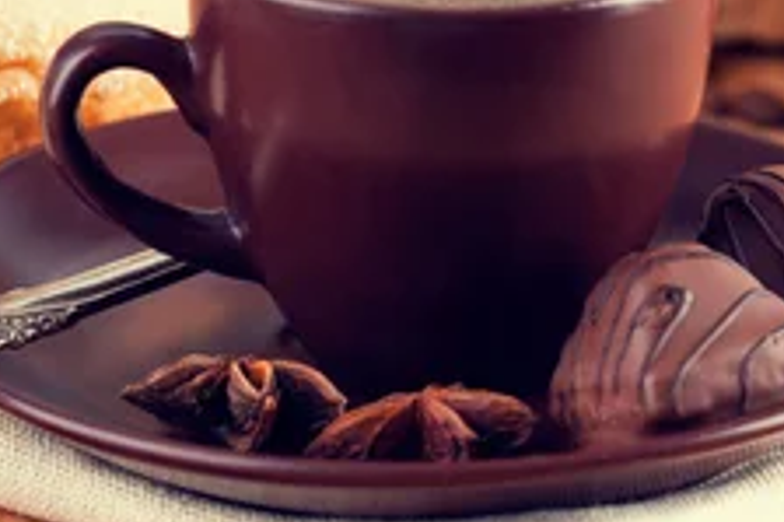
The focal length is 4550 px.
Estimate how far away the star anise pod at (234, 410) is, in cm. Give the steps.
Endpoints: (124, 392), (344, 411)
Actual size ≈ 3.1 cm
Apparent size = √((344 - 124)² + (411 - 392)²) = 221 px
Depth = focal length × actual size / apparent size = 4550 × 3.1 / 221 = 63.8 cm
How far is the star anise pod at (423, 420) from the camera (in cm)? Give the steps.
Endpoints: (324, 425), (539, 424)
Actual size ≈ 2.9 cm
Apparent size = √((539 - 324)² + (425 - 424)²) = 215 px
Depth = focal length × actual size / apparent size = 4550 × 2.9 / 215 = 61.4 cm
